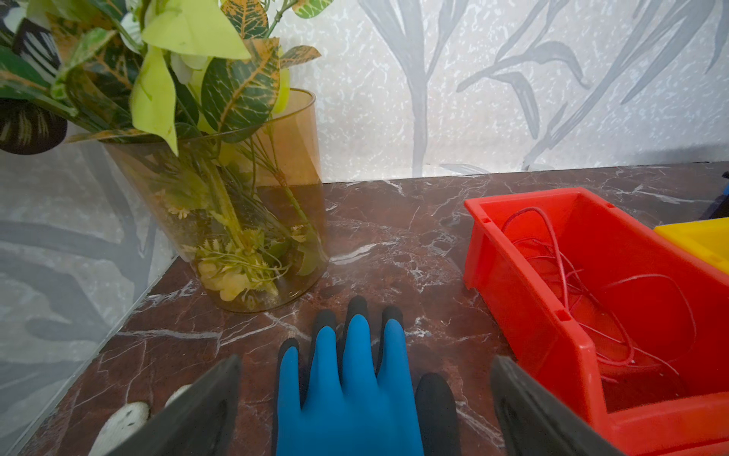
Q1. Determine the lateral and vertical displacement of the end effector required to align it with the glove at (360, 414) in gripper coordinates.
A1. 2 mm left, 82 mm down

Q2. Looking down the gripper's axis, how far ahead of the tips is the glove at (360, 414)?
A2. 31 mm

